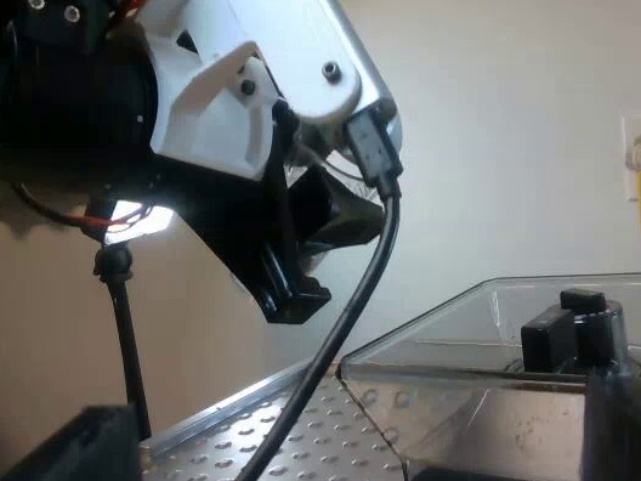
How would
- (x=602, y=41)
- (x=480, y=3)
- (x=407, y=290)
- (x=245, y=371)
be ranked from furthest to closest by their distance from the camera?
1. (x=245, y=371)
2. (x=407, y=290)
3. (x=480, y=3)
4. (x=602, y=41)

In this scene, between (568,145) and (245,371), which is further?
(245,371)

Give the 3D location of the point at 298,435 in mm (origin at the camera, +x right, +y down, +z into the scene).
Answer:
(-12, 102, 387)

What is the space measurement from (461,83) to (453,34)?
7.2 cm

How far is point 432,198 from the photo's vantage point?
1.176 m

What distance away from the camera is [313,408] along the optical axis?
427 millimetres

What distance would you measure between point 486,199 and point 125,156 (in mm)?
920

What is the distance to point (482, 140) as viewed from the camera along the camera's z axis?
3.658 ft

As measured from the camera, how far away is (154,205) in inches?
11.41

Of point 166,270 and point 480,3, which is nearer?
point 480,3

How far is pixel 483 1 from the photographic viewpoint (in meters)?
1.088

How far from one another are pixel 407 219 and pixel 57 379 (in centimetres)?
105.3

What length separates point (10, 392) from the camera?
1.933m

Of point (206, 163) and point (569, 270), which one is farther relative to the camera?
point (569, 270)

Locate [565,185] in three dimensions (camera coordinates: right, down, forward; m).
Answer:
(0.349, -0.079, 1.053)

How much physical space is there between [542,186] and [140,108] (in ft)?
2.941

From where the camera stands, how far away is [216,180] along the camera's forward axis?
28.5cm

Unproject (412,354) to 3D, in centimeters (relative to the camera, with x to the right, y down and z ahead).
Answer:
(4.3, 5.4, 34.6)

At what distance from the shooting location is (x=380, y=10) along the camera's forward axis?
1.187 metres

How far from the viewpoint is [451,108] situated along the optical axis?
3.735 ft

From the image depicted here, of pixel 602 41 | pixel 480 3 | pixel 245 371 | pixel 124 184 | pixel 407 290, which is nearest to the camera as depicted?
pixel 124 184

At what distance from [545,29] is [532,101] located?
97mm

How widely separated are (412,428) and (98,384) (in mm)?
1569
